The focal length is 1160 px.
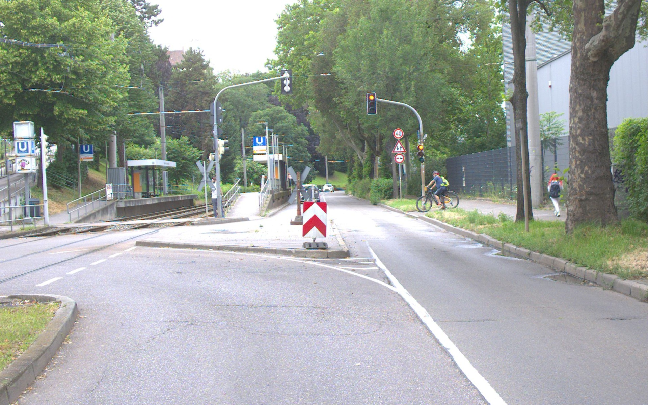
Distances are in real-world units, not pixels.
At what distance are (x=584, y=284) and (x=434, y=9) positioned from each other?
5740cm

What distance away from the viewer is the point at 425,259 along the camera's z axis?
23.7 meters

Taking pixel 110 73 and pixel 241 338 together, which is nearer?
pixel 241 338

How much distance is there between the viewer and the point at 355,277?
18.7 meters

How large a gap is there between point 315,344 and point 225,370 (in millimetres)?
1881

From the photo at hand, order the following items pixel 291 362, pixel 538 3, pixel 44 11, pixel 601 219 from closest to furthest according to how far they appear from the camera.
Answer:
1. pixel 291 362
2. pixel 601 219
3. pixel 538 3
4. pixel 44 11

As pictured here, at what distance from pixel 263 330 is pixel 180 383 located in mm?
3172

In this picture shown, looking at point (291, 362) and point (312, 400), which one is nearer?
point (312, 400)

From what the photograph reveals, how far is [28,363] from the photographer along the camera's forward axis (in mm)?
9093

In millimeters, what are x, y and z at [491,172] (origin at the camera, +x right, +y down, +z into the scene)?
(9152, -1407, 62362)

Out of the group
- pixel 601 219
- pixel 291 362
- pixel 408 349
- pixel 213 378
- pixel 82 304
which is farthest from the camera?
pixel 601 219

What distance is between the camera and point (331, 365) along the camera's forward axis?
964 centimetres

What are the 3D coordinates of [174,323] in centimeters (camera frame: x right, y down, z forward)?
(-161, 135, 1259)

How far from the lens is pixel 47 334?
10722 mm

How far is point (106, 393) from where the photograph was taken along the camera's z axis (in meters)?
8.29

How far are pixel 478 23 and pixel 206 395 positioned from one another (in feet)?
224

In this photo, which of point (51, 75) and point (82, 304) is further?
point (51, 75)

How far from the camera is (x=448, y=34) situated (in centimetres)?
7564

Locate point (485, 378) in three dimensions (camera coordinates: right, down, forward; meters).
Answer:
(1.29, 1.40, 9.09)

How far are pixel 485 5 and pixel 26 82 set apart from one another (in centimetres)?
3056

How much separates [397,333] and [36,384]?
432cm

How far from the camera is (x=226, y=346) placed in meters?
10.7

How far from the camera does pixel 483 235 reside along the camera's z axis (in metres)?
31.3
